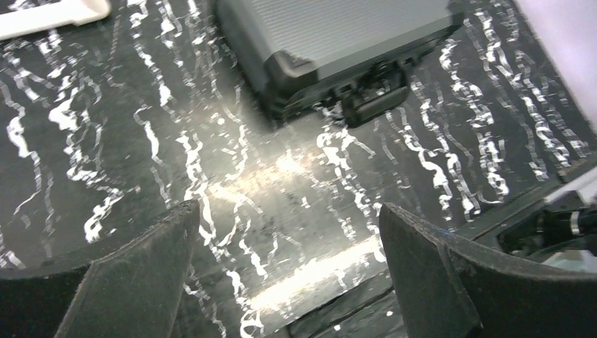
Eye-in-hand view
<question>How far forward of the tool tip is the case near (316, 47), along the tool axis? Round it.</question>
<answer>Looks like 27 centimeters.</answer>
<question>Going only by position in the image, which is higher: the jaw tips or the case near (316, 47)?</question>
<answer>In the image, the case near (316, 47) appears higher than the jaw tips.</answer>
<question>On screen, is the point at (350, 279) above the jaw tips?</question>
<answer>No.</answer>
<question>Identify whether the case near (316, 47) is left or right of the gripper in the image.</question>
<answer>I'd say right.</answer>
